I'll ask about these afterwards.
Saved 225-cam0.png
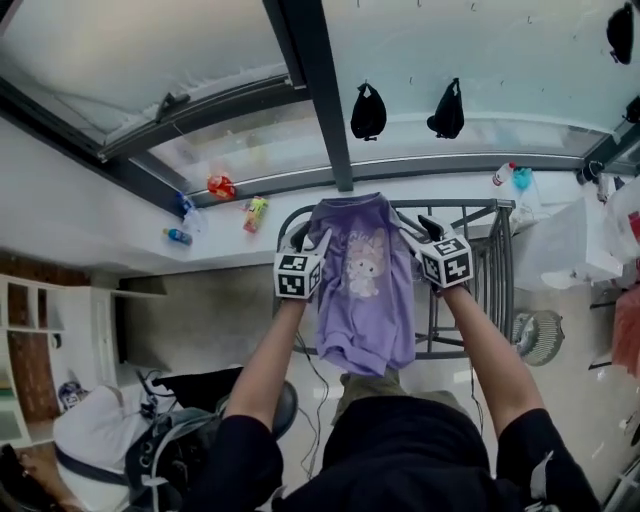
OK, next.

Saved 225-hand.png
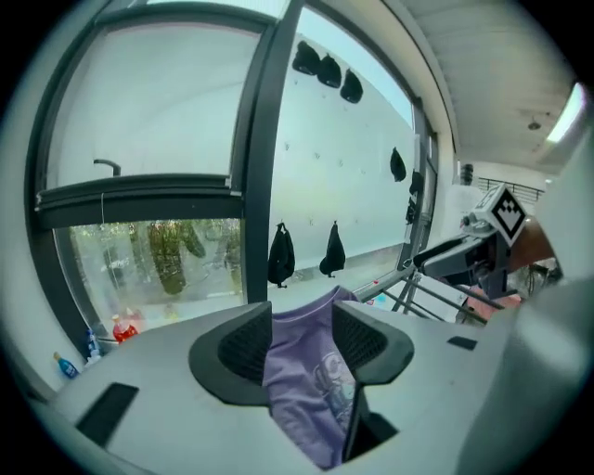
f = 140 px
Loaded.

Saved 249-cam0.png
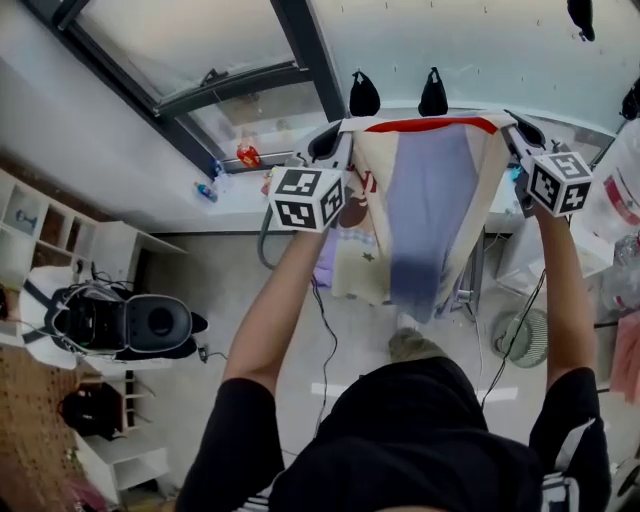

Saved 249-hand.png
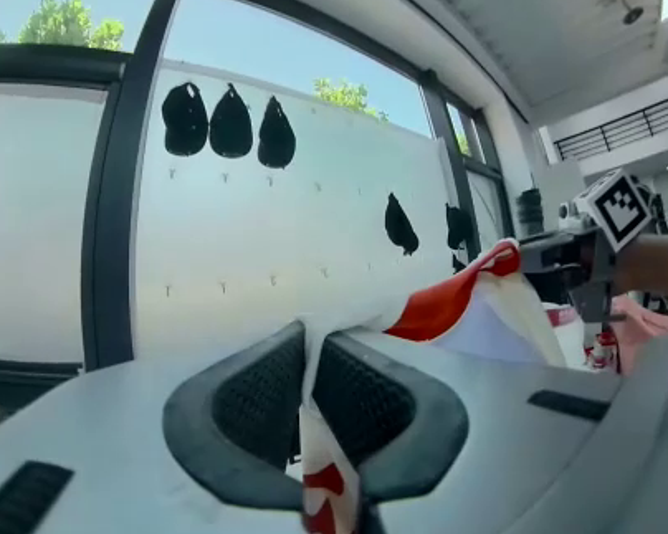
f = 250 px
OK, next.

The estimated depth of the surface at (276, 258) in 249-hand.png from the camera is 80.9 centimetres.
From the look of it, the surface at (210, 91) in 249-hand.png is 63.3 centimetres from the camera.
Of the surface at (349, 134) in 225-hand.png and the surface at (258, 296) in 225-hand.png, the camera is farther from the surface at (349, 134) in 225-hand.png.
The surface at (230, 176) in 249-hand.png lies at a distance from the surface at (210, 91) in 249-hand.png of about 31.4 centimetres.
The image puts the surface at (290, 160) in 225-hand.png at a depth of 51.7 centimetres.
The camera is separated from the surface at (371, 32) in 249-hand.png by 101.3 centimetres.
